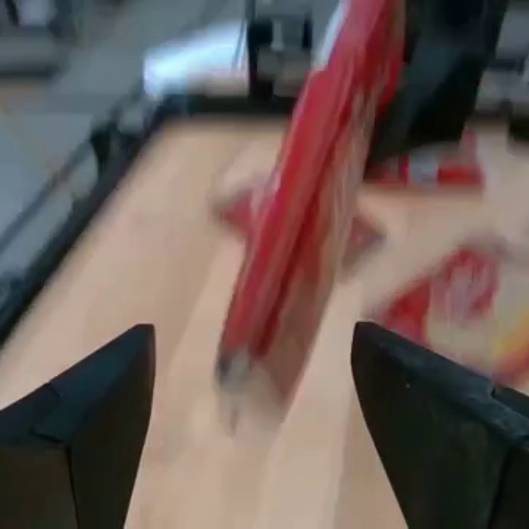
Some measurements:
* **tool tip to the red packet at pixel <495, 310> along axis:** 23 centimetres
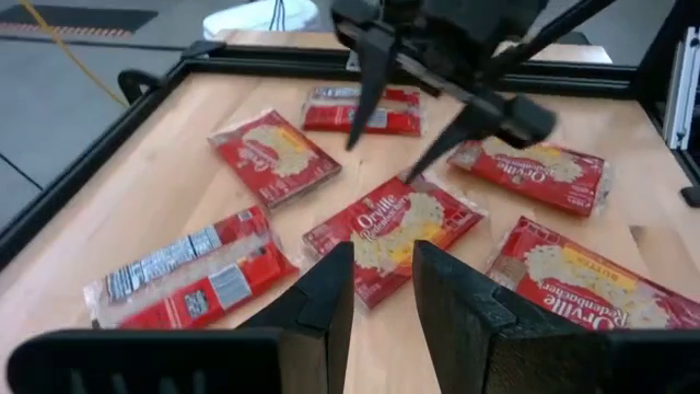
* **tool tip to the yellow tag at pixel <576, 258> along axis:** 19 centimetres
